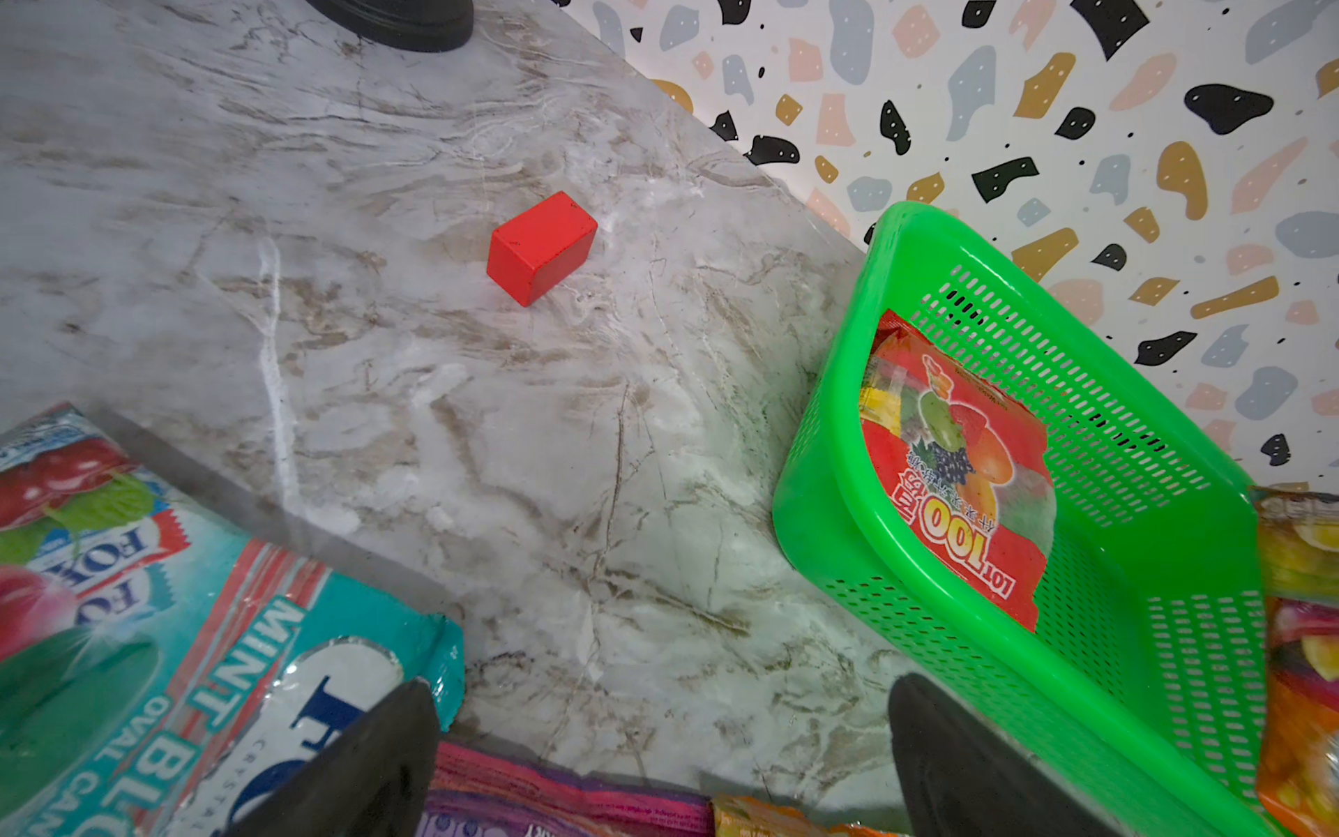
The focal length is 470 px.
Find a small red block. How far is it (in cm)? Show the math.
Pixel: (541, 242)
Edges: (495, 281), (584, 210)
Apparent span = sqrt((584 - 495)^2 + (281 - 210)^2) = 114 px
Physical span: about 6.1 cm
Depth = focal length * physical span / apparent span = 470 * 6.1 / 114 = 25.1 cm
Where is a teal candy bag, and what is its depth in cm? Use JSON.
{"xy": [192, 652], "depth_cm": 12.8}
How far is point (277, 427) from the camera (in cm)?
18.2
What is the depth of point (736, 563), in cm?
24.1
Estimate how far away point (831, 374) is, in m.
0.189
